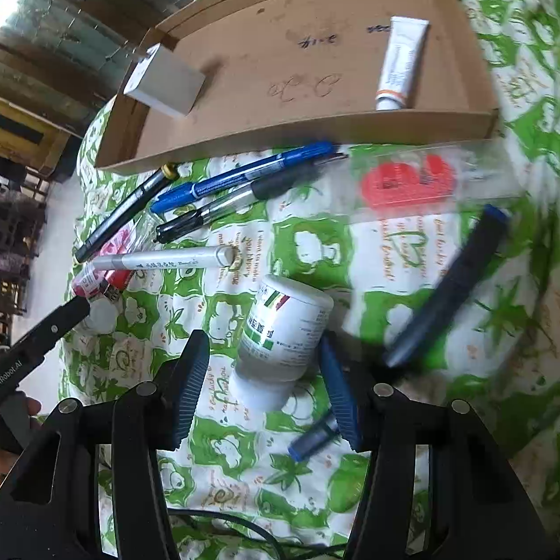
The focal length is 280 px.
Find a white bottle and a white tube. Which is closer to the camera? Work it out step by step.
White bottle: pixel (287, 318), depth ~ 9.8 cm
White tube: pixel (221, 256), depth ~ 15.1 cm
Depths: 9.8 < 15.1
Closer to the camera: white bottle
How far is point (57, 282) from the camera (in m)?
1.71
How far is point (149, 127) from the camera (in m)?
0.23
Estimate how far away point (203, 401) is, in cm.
15.0
